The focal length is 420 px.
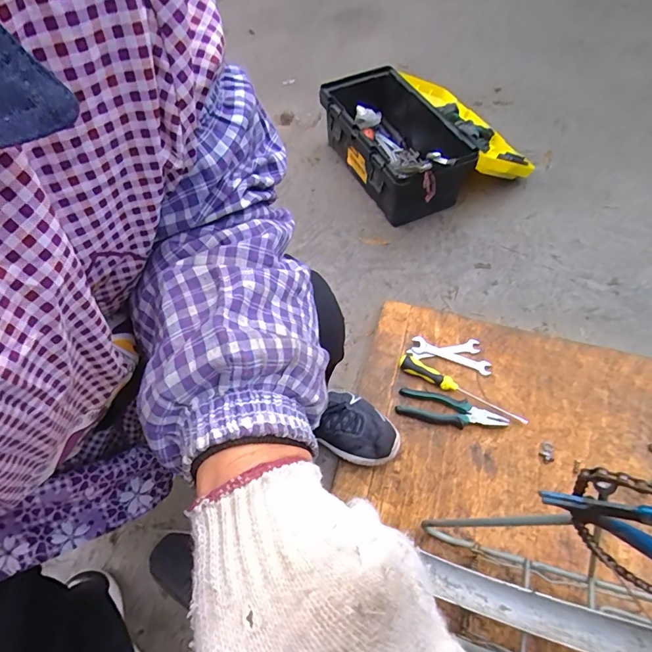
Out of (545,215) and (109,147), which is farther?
(545,215)

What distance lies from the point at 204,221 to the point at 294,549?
0.195 metres

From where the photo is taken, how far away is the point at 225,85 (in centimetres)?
26.0

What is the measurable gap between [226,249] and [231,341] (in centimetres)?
7.9

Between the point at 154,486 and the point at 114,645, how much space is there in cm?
32.8

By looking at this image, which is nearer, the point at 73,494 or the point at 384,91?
the point at 73,494

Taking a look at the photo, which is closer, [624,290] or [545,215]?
[624,290]

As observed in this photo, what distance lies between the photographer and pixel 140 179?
213 millimetres

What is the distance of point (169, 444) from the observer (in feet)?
0.728

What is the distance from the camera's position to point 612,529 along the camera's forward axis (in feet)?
1.189

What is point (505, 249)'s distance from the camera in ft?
3.344

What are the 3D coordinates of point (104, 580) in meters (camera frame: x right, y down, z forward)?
(-0.349, 0.400, 0.654)

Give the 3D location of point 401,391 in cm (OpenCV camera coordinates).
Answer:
(14.5, 12.6, 80.3)

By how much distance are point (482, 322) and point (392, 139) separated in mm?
642

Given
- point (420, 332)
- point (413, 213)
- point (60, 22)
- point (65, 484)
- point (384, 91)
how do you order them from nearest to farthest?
point (60, 22), point (65, 484), point (420, 332), point (413, 213), point (384, 91)

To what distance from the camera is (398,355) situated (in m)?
0.844

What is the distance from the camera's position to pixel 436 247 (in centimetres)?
101.7

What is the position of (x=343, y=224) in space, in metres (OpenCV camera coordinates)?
(0.047, -0.271, 1.109)

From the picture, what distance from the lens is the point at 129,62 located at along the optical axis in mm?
175

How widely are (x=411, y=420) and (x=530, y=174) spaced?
0.797 metres

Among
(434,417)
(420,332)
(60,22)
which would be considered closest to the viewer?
(60,22)

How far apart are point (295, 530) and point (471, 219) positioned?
1.053 m

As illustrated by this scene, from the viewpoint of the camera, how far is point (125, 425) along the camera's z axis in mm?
451
